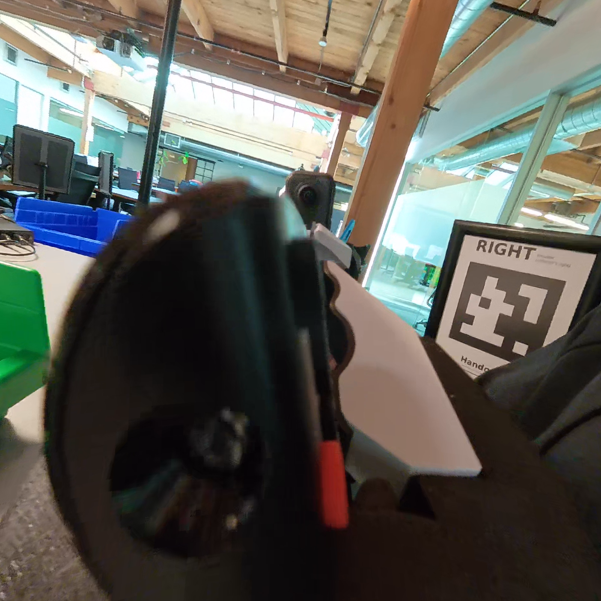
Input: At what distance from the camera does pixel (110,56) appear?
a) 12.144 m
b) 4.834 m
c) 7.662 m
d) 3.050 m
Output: b
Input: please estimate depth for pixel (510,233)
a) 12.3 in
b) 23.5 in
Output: b
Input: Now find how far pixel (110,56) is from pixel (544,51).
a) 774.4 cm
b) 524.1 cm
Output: b
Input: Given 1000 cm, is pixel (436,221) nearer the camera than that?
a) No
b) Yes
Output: b
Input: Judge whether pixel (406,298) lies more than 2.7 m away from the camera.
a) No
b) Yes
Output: b
